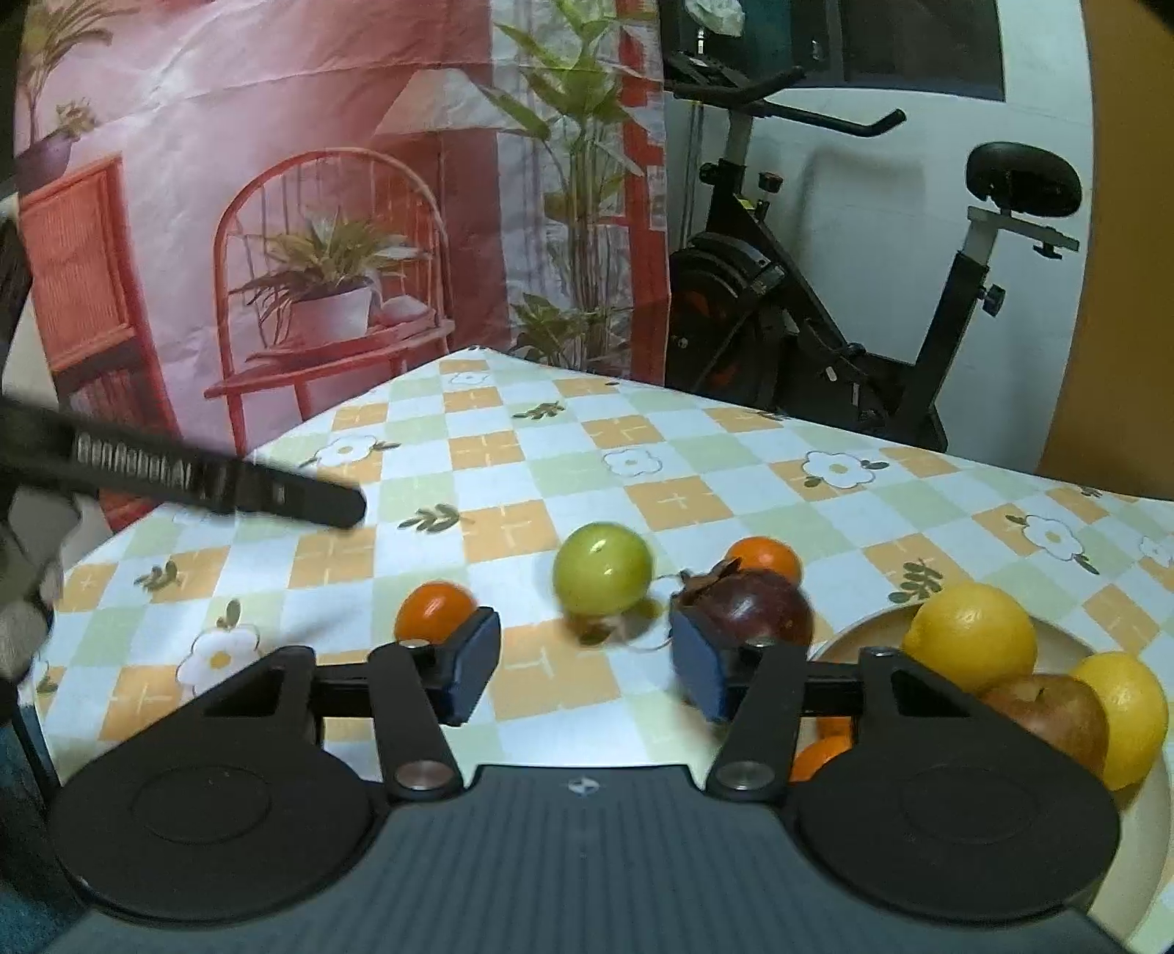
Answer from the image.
Set the gripper width for the green apple located at x=605, y=561: how wide is it, in cm? No need to be exact. Probably around 5 cm.
